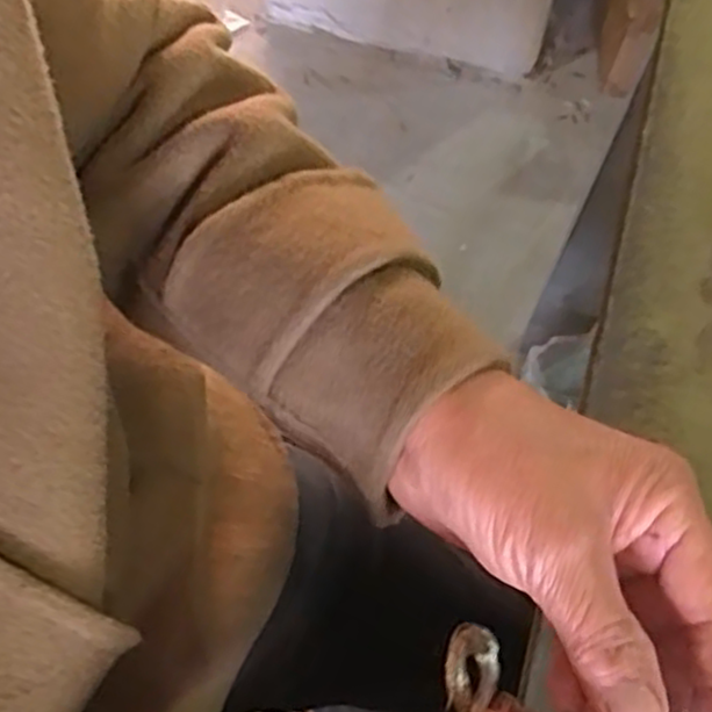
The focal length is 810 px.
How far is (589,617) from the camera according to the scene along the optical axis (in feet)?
0.71

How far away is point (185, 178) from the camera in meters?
0.30

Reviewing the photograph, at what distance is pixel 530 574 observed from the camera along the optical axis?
222mm

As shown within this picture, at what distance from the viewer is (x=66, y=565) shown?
0.24 meters

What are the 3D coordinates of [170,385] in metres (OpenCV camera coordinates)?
(-0.087, 0.015, 0.397)

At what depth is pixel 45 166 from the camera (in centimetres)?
21.2

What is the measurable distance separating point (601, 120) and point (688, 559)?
124.0 centimetres

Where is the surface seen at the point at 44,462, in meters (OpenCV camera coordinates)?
(-0.083, 0.029, 0.229)

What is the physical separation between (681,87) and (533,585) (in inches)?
13.15

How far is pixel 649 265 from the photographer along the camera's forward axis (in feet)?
1.29

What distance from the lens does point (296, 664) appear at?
1.550 ft

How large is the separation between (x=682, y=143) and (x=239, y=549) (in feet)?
1.05

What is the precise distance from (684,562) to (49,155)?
20.2cm

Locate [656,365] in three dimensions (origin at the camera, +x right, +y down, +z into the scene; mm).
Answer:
(142, 4, 370)

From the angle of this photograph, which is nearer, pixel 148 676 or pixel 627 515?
pixel 627 515

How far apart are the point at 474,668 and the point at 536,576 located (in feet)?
0.14

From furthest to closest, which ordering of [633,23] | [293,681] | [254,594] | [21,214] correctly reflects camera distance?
[633,23], [293,681], [254,594], [21,214]

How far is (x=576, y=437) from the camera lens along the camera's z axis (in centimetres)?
23.7

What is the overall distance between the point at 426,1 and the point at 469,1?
0.07 metres

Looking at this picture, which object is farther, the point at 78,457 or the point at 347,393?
the point at 347,393

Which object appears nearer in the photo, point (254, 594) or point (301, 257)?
point (301, 257)

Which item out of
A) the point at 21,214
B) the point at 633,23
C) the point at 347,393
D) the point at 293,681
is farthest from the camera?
the point at 633,23

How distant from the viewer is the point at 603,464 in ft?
0.77
